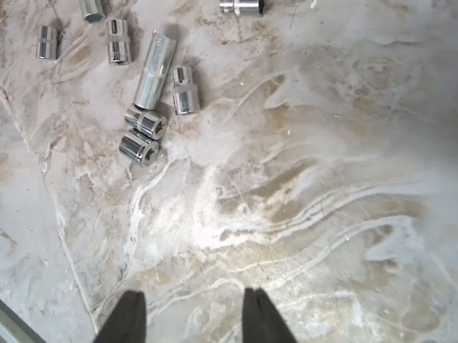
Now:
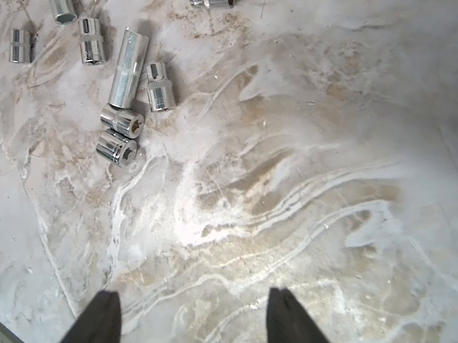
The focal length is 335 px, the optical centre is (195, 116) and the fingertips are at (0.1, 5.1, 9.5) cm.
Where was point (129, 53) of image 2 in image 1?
[156, 56]
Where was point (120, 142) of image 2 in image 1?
[143, 143]
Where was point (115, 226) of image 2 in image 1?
[133, 224]
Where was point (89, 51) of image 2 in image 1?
[117, 51]
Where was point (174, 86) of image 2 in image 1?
[199, 91]
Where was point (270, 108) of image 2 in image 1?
[295, 118]
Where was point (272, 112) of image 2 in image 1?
[296, 122]
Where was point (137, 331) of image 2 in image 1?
[150, 330]
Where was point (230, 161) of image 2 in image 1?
[252, 168]
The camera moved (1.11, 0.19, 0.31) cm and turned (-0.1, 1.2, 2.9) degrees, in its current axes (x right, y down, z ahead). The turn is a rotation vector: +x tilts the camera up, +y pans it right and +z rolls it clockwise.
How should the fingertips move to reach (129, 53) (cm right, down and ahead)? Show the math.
Match in image 1: (156, 56)
Lens distortion: small
With the camera's turn undone = (156, 56) rotated by (0.1, -1.2, -2.9) degrees = (146, 57)
Disparity in x = 146 − 129 = 17 px
Pixels from centre = 146 − 195 = -49 px
Depth = (focal length × move right − pixels from centre × move ahead) ÷ disparity = (335 × 1.11 − (-49) × 0.31) ÷ 17 = (371.85 − (-15.19)) ÷ 17 = 387.04 ÷ 17 = 22.8 cm
Right of the camera ≈ -4.5 cm
Down from the camera ≈ -4.0 cm
From the fingertips = (right, down, depth) − fingertips = (-4.5, -4.0, 22.8) − (0.1, 5.1, 9.5) = (-4.6, -9.1, 13.3) cm
Would the fingertips close on that exact spot? no
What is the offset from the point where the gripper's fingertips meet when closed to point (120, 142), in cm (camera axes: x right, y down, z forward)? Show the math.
Match in image 1: (143, 143)
Lens distortion: small
With the camera's turn undone = (143, 143) rotated by (0.1, -1.2, -2.9) degrees = (137, 145)
Disparity in x = 137 − 120 = 17 px
Pixels from centre = 137 − 195 = -58 px
Depth = (focal length × move right − pixels from centre × move ahead) ÷ disparity = (335 × 1.11 − (-58) × 0.31) ÷ 17 = (371.85 − (-17.98)) ÷ 17 = 389.83 ÷ 17 = 22.9 cm
Right of the camera = (x − centre x) × depth ÷ focal length = (120 − 195) × 22.9 ÷ 335 = -5.1 cm
Down from the camera = (y − centre y) × depth ÷ focal length = (142 − 116) × 22.9 ÷ 335 = 1.8 cm
From the fingertips = (right, down, depth) − fingertips = (-5.1, 1.8, 22.9) − (0.1, 5.1, 9.5) = (-5.2, -3.3, 13.4) cm
Would the fingertips close on that exact spot? no
